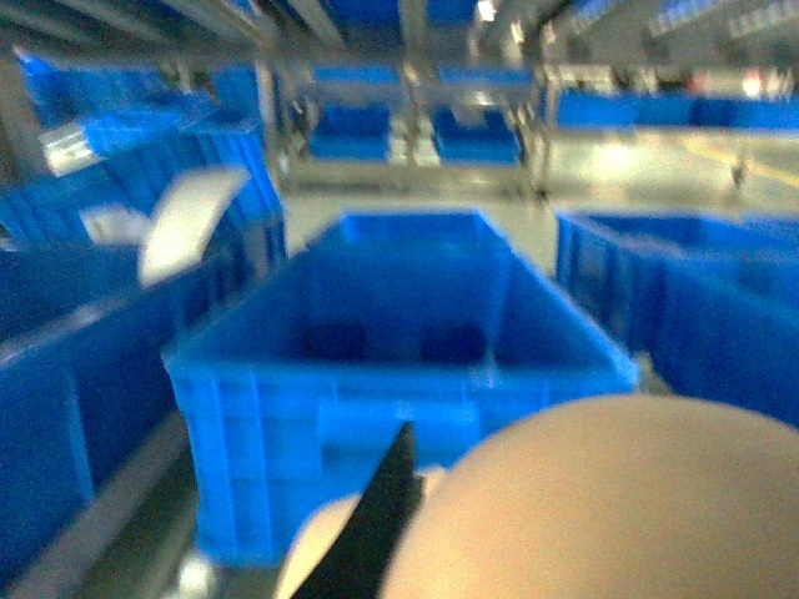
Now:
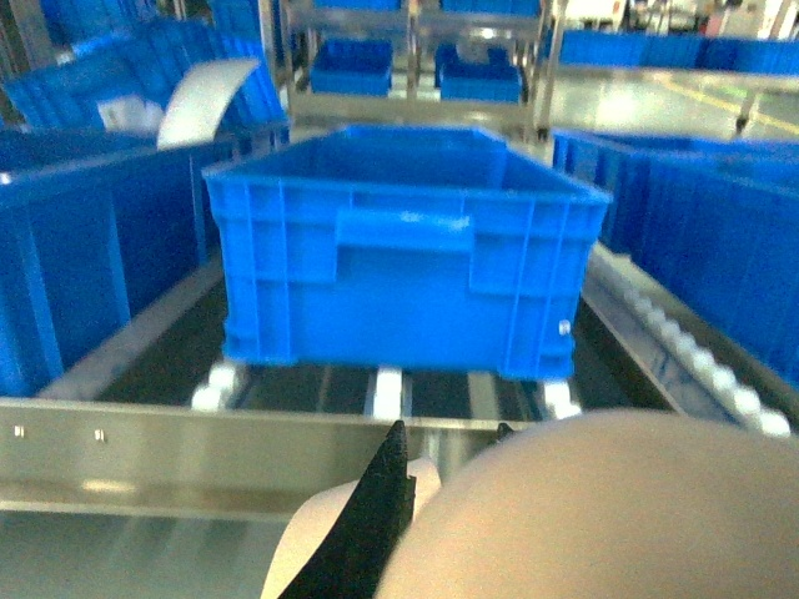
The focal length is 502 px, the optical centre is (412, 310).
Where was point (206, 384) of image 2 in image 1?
[176, 588]
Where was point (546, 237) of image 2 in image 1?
hidden
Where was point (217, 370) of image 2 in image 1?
[189, 569]
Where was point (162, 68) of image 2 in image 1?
[149, 180]
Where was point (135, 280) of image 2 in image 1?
[101, 446]
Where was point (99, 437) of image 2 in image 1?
out of view
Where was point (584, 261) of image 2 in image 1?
hidden
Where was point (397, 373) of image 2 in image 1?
hidden
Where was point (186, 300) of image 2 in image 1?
[159, 464]
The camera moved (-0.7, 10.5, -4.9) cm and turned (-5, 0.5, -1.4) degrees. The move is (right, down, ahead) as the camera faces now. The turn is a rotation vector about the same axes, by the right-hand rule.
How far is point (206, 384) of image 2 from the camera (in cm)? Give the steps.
Same point in image 1: (176, 588)
Lens distortion: small
Without the rotation = (176, 588) rotated by (5, -0.5, 1.4) degrees = (175, 529)
Shift in y = 529 - 384 = 145 px
Pixels from centre = 529 - 310 = 219 px
Depth = (focal length * move down - pixels from centre * move ahead) / shift = (502 * 10.5 - 219 * (-4.9)) / 145 = (5271 - (-1073.1)) / 145 = 6344.1 / 145 = 43.8 cm
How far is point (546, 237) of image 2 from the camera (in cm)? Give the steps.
Same point in image 1: hidden, so can't triangulate
Depth ≈ 38.2 cm
